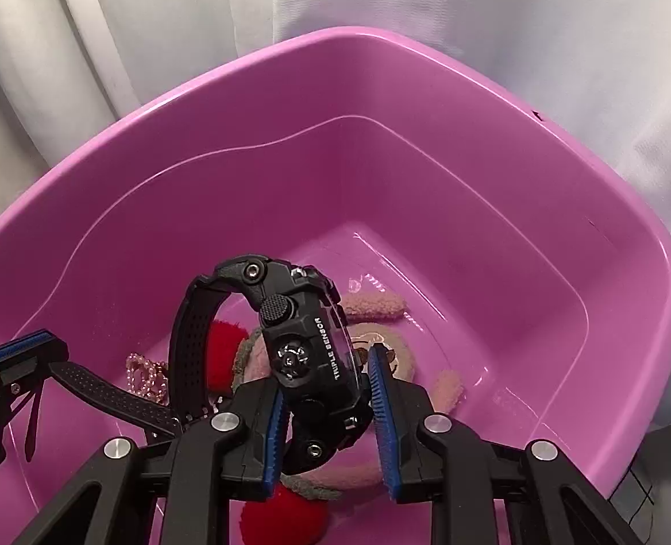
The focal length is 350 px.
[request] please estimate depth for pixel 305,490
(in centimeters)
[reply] 20.0 cm from the camera.
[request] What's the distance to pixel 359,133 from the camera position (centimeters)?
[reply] The depth is 24.0 cm.
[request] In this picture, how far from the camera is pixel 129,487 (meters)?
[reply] Maybe 0.055 m.
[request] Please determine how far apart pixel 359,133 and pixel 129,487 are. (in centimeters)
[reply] Around 24.3 cm.
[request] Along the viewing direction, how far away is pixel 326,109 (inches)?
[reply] 8.7 in.
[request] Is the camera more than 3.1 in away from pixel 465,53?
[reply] Yes.
